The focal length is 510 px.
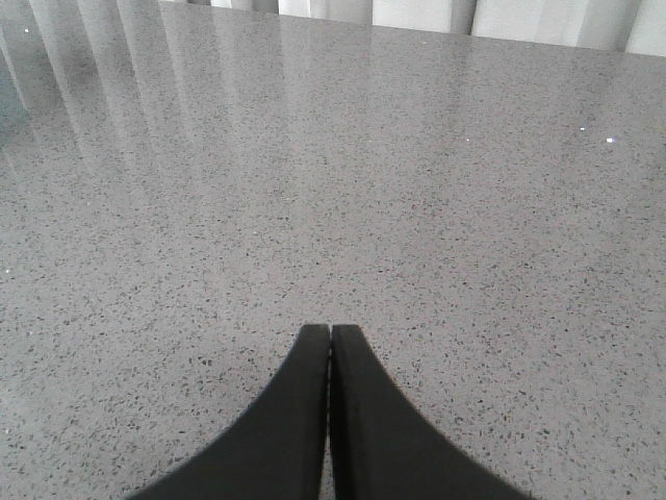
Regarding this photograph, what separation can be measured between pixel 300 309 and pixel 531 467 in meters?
0.162

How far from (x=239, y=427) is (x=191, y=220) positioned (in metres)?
0.354

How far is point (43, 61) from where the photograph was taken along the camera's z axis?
624 millimetres

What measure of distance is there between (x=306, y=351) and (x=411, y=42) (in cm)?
63.5

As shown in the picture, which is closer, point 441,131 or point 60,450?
point 60,450

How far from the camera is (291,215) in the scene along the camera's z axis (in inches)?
16.41

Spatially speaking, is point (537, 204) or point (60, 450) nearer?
point (60, 450)

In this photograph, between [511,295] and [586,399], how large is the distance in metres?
0.081

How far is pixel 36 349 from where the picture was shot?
323mm

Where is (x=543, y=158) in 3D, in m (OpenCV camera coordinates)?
(0.196, -0.072, 0.471)

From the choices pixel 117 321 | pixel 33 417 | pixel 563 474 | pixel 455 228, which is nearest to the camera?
pixel 563 474

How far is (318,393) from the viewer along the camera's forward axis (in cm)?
8.5

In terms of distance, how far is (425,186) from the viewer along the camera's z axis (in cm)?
44.3

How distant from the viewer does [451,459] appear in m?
0.065

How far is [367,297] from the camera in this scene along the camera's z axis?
1.157ft

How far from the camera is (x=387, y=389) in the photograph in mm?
85

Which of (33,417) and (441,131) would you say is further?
(441,131)

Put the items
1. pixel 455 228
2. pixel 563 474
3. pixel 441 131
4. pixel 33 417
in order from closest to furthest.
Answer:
pixel 563 474 → pixel 33 417 → pixel 455 228 → pixel 441 131

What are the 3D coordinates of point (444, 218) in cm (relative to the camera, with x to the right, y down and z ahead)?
(9.3, -1.6, 41.3)

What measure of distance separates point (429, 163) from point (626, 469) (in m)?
0.282

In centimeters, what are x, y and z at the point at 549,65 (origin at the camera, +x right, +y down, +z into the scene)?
(25.9, -20.3, 60.8)

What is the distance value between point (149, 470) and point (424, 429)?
24.1cm

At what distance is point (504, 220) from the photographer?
41.1 centimetres
